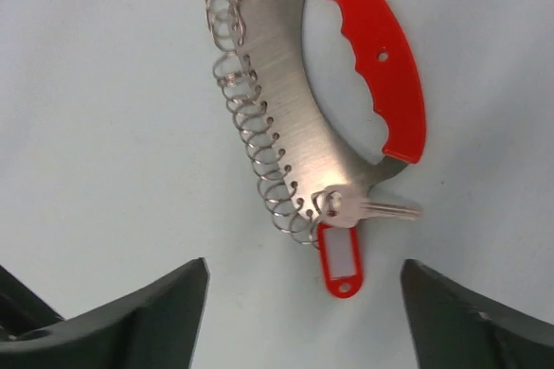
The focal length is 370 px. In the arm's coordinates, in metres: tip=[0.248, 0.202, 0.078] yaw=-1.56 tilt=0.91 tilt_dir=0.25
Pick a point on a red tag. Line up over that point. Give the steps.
Red tag: pixel (339, 247)
Spot straight below the gripper: (337, 254)
Offset right in the picture ≈ 0.001 m
Offset up in the picture ≈ 0.004 m
Picture right, in the arm's axes = (cos(yaw), sin(yaw)) = (cos(-1.56), sin(-1.56)) = (0.011, -1.000)
Picture up, in the arm's axes = (-sin(yaw), cos(yaw)) = (1.000, 0.011)
Move = offset right × picture right + offset up × picture up = 0.001 × (0.011, -1.000) + 0.004 × (1.000, 0.011) = (0.004, -0.001) m
New position = tip + move = (0.248, 0.202) + (0.004, -0.001) = (0.252, 0.201) m
Length of the move = √(0.004² + (-0.001)²) = 0.004 m
Lined up before moving (within 0.02 m)? 0.004 < 0.02, so yes
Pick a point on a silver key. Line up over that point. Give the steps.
Silver key: pixel (348, 206)
Spot straight below the gripper: (337, 254)
Offset right in the picture ≈ 0.006 m
Offset up in the picture ≈ 0.026 m
Picture right, in the arm's axes = (cos(yaw), sin(yaw)) = (cos(-1.56), sin(-1.56)) = (0.011, -1.000)
Picture up, in the arm's axes = (-sin(yaw), cos(yaw)) = (1.000, 0.011)
Move = offset right × picture right + offset up × picture up = 0.006 × (0.011, -1.000) + 0.026 × (1.000, 0.011) = (0.026, -0.006) m
New position = tip + move = (0.248, 0.202) + (0.026, -0.006) = (0.274, 0.196) m
Length of the move = √(0.026² + (-0.006)²) = 0.027 m
Lined up before moving (within 0.02 m)? 0.027 ≥ 0.02, so no
